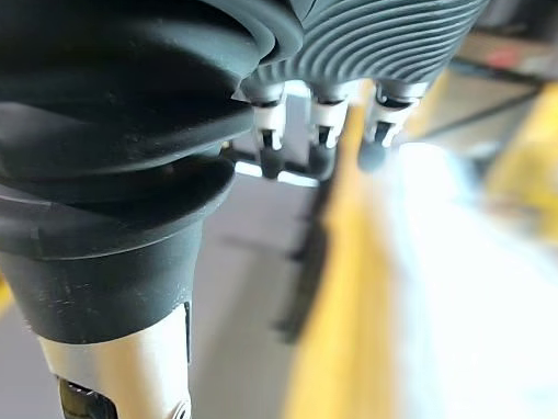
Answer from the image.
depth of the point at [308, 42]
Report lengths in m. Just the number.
0.082
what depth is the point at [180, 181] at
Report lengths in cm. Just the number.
6.6
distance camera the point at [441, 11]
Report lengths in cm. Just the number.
7.7
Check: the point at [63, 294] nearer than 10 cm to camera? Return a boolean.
true
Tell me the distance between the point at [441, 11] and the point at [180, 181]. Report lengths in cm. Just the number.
7.2
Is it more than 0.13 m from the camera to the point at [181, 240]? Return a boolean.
false
